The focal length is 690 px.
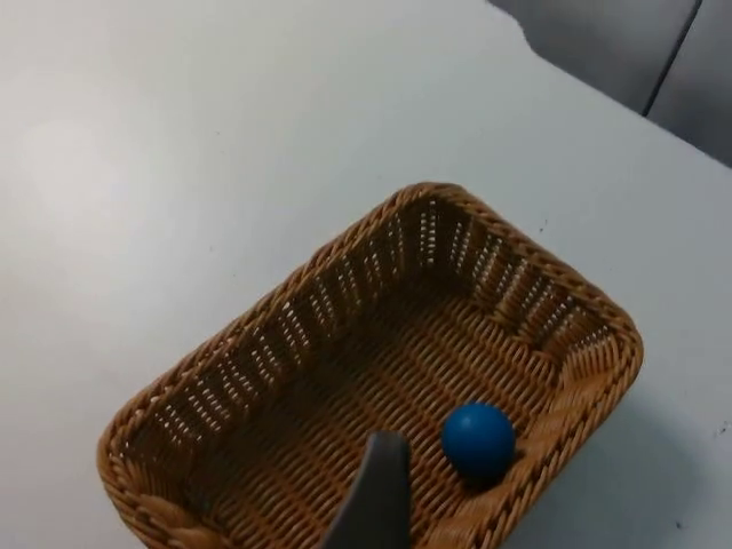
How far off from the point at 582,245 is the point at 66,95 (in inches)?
18.24

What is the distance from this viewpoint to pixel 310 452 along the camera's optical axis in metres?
0.45

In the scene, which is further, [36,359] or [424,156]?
[424,156]

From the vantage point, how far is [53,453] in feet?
1.47

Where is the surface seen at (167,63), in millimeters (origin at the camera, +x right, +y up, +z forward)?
(-183, 215, 652)

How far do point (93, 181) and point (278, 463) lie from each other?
0.29 meters

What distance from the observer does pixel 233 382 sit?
443 millimetres

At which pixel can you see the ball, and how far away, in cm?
(479, 439), 41.6 cm

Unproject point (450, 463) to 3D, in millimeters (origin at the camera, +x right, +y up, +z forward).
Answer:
(55, -109, 448)

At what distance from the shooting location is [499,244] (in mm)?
485

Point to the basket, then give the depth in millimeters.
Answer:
[378,379], 481 millimeters

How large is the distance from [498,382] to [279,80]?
353mm

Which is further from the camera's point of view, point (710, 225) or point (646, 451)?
point (710, 225)

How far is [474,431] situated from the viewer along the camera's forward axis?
16.45 inches

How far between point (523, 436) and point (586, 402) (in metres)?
0.06

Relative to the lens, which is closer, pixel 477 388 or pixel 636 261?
pixel 477 388

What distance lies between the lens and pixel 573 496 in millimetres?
450

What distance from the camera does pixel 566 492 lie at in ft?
1.48

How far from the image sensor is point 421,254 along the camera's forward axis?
0.52 metres
